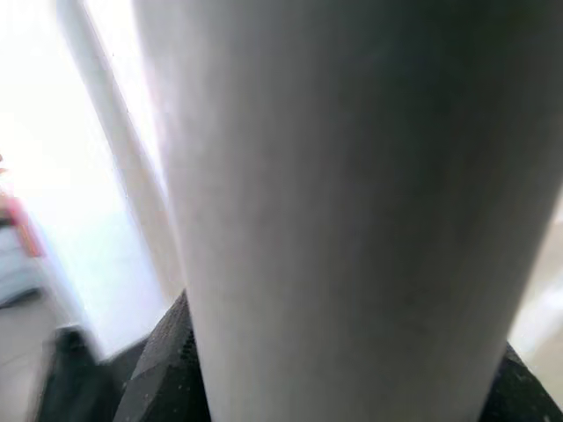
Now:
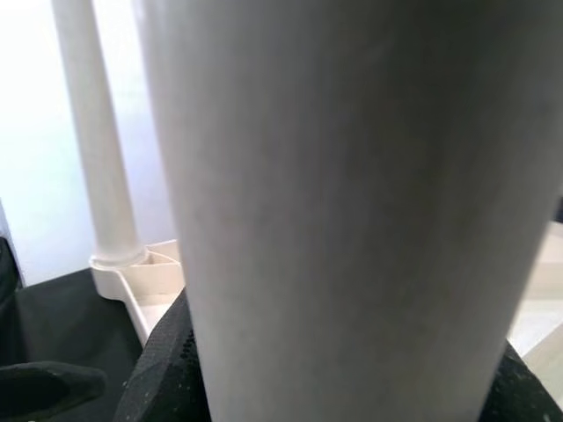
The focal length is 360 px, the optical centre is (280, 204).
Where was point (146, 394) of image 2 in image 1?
on the gripper
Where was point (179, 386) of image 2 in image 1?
on the gripper
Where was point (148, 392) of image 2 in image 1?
on the gripper
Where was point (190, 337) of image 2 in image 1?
on the gripper
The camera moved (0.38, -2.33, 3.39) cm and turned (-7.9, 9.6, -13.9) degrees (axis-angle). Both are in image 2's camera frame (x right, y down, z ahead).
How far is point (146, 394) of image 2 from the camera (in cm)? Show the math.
Match in image 1: it moves with the camera, so can't triangulate
Depth ≈ 6.0 cm
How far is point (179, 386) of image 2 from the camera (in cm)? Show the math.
Match in image 1: it moves with the camera, so can't triangulate
Depth ≈ 6.2 cm
